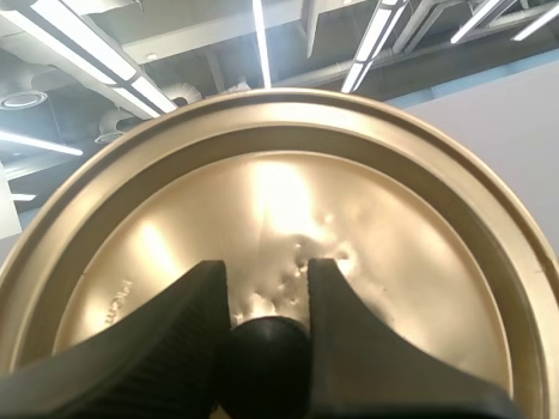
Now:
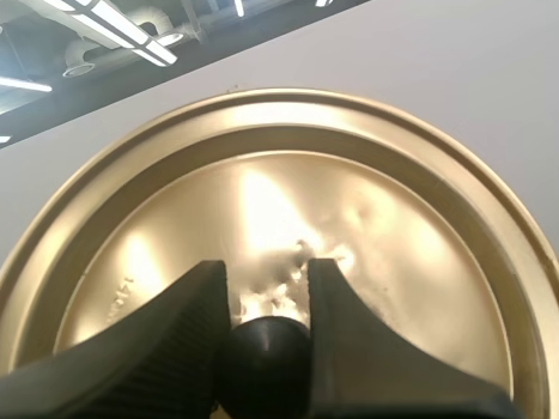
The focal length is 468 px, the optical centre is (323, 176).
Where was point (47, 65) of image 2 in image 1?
[81, 130]
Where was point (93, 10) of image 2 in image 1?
[133, 84]
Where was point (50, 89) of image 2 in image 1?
[81, 153]
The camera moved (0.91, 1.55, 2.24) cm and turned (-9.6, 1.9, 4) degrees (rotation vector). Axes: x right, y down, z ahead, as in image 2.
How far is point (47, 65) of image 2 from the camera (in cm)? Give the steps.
Same point in image 1: (81, 130)
Lens distortion: small
With the camera's turn undone = (81, 130) rotated by (9.6, -1.9, -4) degrees = (48, 66)
Shift in x = 48 - 47 = 1 px, too small to triangulate
Estimated depth ≈ 397.9 cm
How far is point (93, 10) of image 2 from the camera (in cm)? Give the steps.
Same point in image 1: (133, 84)
Lens distortion: small
With the camera's turn undone = (133, 84) rotated by (9.6, -1.9, -4) degrees = (96, 12)
Shift in x = 96 - 93 = 3 px, too small to triangulate
Estimated depth ≈ 297.1 cm
